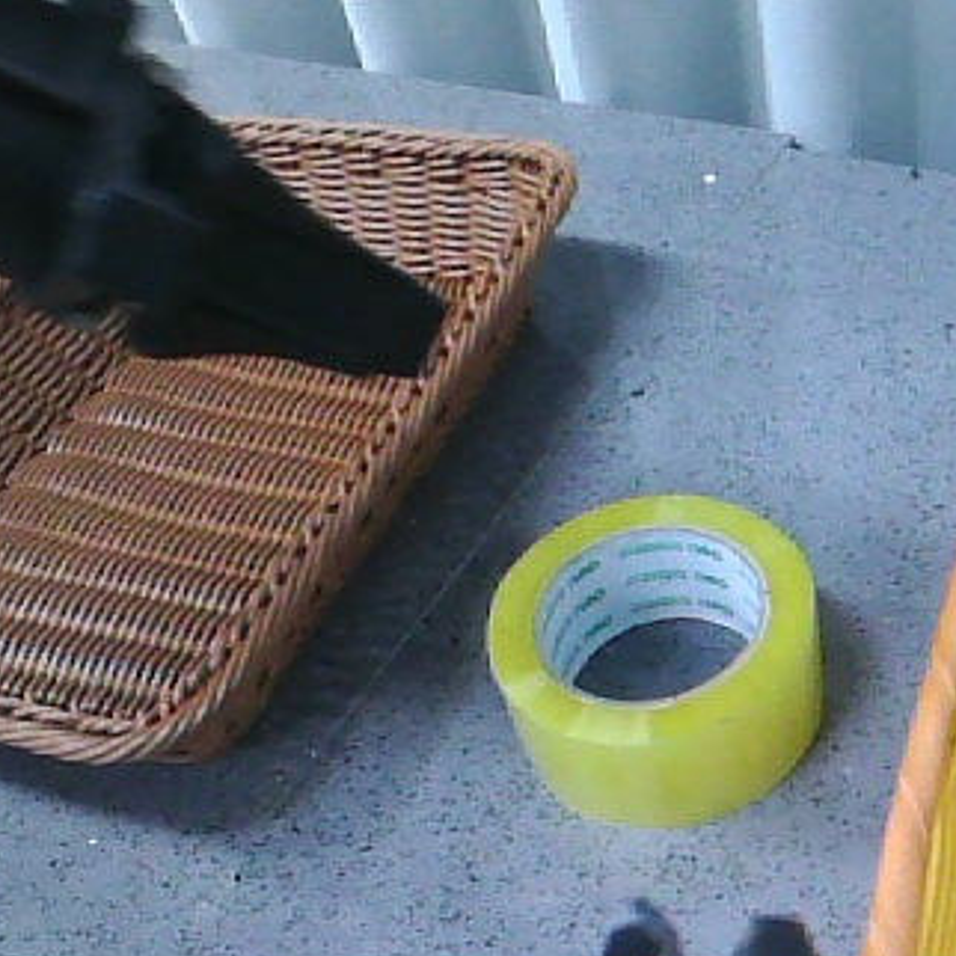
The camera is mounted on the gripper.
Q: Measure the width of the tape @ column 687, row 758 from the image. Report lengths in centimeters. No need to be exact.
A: Around 11cm.
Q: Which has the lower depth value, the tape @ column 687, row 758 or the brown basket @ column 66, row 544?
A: The tape.
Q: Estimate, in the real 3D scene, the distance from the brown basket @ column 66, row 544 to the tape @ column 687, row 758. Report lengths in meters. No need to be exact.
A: Around 0.30m.
